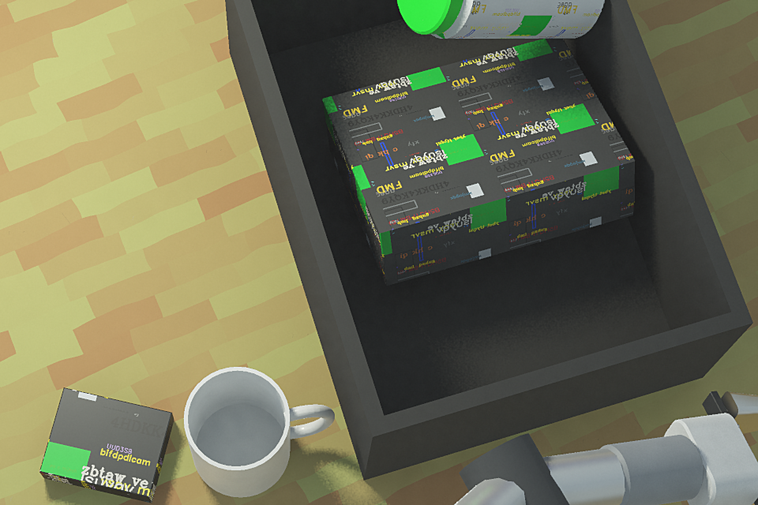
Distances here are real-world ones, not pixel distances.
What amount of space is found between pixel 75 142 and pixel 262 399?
292 mm

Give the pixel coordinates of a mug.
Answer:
[245, 430]

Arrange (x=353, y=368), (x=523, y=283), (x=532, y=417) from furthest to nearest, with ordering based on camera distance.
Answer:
(x=523, y=283)
(x=532, y=417)
(x=353, y=368)

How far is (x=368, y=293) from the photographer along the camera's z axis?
1.47 m

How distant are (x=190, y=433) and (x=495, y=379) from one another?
0.878ft

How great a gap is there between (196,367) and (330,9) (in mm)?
327

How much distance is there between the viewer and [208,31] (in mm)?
1544

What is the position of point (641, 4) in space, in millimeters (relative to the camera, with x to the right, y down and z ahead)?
(238, -225, 1572)

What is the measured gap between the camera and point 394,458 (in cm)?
137.5

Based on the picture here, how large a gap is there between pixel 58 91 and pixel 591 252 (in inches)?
19.11

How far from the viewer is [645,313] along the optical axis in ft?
4.85

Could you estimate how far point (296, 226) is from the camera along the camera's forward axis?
4.538 ft

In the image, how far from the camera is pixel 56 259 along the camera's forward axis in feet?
4.83

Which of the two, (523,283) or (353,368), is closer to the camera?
(353,368)

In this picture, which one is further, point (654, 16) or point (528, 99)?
point (654, 16)

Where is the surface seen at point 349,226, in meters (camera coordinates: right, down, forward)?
(-0.025, -0.023, 1.490)

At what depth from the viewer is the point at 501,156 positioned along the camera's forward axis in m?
1.40

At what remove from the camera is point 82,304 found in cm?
146.0
